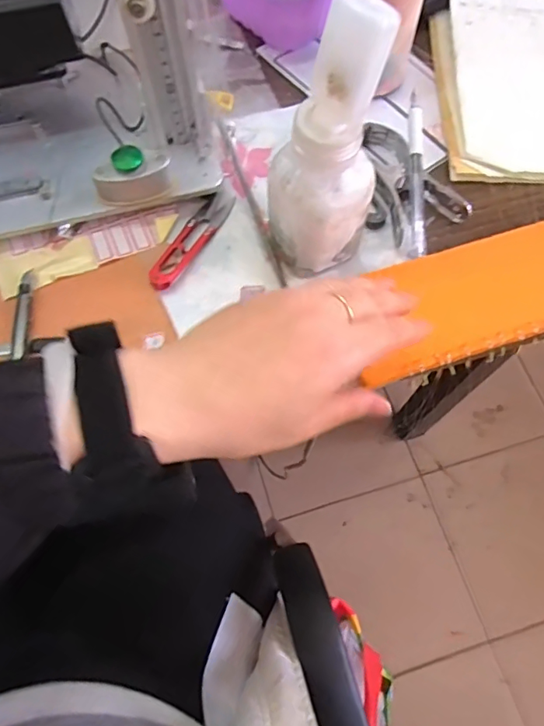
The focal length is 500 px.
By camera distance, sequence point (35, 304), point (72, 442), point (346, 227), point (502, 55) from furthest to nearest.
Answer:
point (502, 55)
point (35, 304)
point (346, 227)
point (72, 442)

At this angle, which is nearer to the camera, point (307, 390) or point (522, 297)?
point (307, 390)

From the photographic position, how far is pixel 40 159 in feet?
1.327

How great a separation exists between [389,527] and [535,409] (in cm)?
38.3

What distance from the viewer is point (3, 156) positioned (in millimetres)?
411

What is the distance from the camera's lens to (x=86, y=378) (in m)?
0.220

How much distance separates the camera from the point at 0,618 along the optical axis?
1.192 feet

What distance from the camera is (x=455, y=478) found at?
3.222 feet

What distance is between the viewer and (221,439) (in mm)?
234

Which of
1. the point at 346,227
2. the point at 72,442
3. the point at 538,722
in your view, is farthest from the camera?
the point at 538,722

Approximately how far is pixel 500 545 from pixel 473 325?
29.16 inches

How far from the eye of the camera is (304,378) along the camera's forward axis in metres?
0.233

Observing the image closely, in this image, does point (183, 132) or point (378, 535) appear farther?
point (378, 535)

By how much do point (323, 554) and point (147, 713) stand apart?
65.9cm

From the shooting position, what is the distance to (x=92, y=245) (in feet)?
1.290

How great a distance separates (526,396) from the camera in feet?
3.348

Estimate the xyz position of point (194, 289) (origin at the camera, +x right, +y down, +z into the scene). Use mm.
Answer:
(-59, -56, 381)

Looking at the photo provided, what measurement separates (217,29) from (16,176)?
0.258m

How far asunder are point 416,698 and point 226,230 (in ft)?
2.864

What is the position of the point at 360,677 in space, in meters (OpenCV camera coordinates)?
(0.087, 0.307, 0.487)

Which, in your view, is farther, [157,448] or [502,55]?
[502,55]

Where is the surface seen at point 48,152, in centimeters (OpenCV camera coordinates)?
(-18.3, -17.2, 40.8)

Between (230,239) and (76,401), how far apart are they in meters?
0.224
